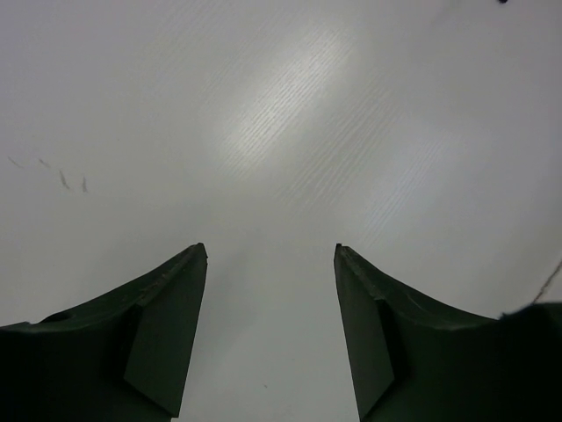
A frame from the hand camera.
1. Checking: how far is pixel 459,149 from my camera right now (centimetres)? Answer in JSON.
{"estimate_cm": 37.3}
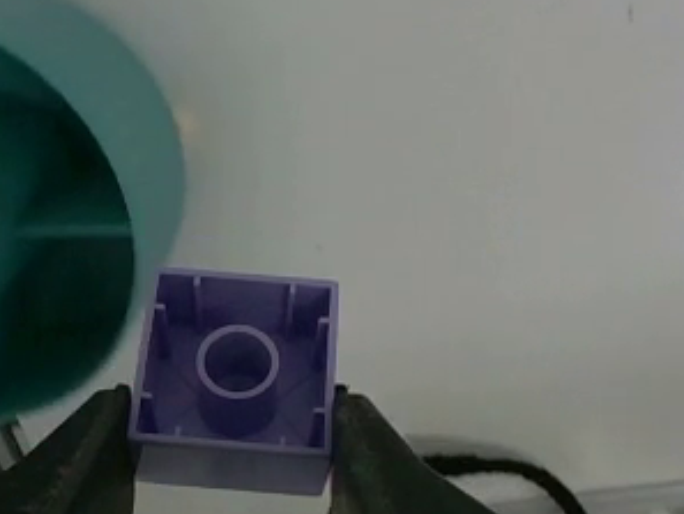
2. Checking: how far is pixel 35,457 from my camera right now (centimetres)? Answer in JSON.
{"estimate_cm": 10.6}
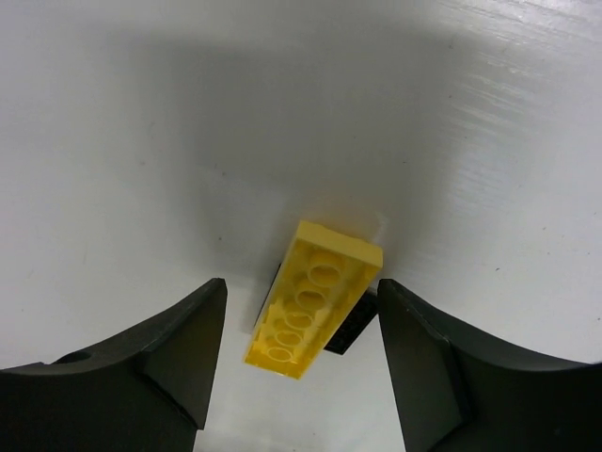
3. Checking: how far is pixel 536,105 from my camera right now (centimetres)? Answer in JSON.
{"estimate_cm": 9.7}
